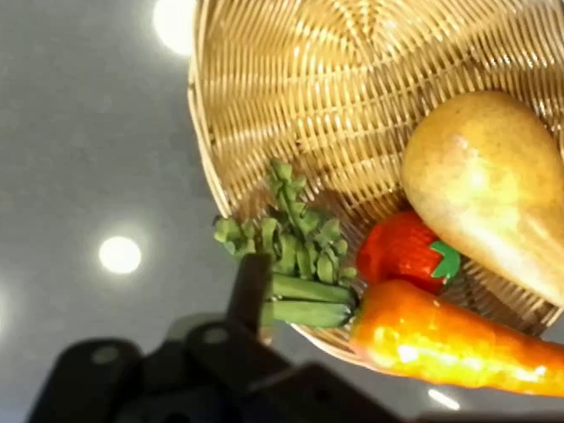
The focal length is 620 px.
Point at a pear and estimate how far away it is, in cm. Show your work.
Location: (496, 190)
Endpoints: (466, 256), (561, 161)
Span in the image = √((561 − 466)² + (256 − 161)²) = 134 px
True span ≈ 5.3 cm
Depth = focal length × true span ÷ span in the image = 620 × 5.3 ÷ 134 = 24.5 cm
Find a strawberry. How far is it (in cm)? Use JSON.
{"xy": [398, 248], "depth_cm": 28.3}
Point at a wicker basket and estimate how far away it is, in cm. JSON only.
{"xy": [309, 38], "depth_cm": 28.3}
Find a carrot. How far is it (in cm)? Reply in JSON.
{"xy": [462, 340], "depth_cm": 25.6}
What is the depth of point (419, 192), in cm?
25.5
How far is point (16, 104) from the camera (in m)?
0.308
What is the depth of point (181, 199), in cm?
32.8
